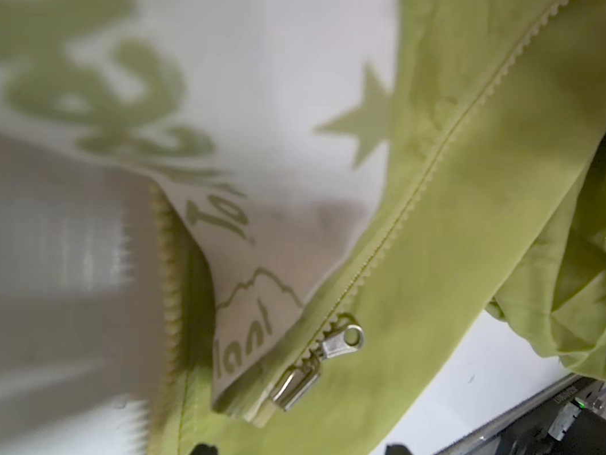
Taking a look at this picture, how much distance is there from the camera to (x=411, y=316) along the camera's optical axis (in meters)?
0.131

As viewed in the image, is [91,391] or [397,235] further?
[397,235]

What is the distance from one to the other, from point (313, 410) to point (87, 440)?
69 millimetres

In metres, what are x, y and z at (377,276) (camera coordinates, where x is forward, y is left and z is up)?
(0.124, -0.024, -0.015)

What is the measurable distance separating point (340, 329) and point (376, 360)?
2.1cm

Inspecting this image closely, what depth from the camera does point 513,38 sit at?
0.348 feet

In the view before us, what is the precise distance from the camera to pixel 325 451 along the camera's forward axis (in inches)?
5.36

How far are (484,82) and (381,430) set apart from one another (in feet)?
0.379

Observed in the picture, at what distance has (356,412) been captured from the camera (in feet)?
0.441

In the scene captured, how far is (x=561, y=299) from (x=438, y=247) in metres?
0.096

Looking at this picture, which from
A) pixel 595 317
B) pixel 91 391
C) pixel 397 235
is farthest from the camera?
pixel 595 317

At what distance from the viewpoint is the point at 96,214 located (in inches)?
3.43

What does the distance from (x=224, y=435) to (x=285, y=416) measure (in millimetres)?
20

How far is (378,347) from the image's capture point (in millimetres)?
131

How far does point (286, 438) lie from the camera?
129 millimetres

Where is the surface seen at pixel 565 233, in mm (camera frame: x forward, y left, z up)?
(171, -118, -3)

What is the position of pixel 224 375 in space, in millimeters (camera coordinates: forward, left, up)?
(103, 21, -38)

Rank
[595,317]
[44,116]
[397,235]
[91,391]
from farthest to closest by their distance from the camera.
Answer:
[595,317] > [397,235] > [91,391] > [44,116]

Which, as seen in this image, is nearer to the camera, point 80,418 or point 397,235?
point 80,418

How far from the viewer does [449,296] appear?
0.433 feet

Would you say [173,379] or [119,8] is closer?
[119,8]

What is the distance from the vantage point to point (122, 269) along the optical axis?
0.094 metres
